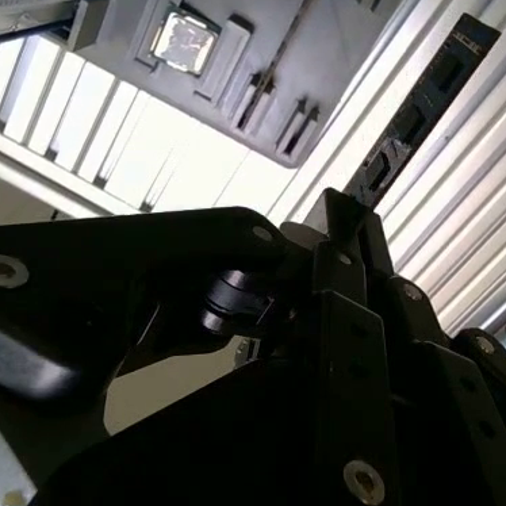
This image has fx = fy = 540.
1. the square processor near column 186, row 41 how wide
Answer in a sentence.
From the image, the width of the square processor near column 186, row 41 is estimated at 3 centimeters.
